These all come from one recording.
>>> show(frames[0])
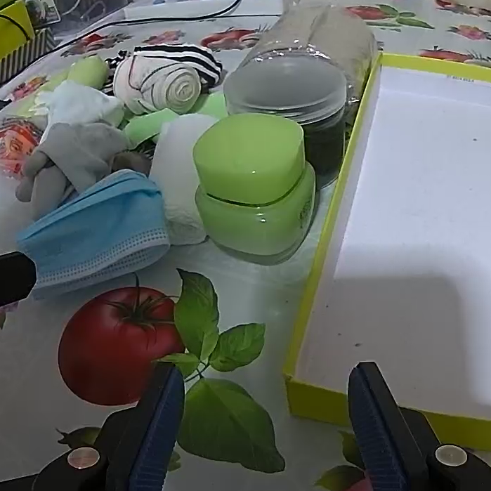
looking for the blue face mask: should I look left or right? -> Left
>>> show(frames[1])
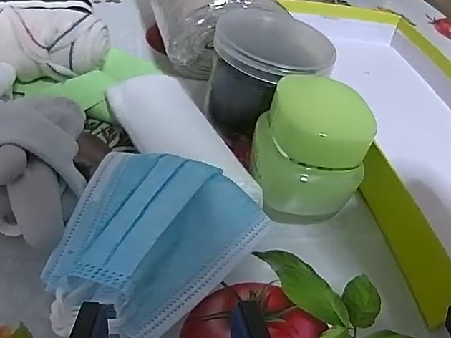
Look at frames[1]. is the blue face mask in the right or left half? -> Left
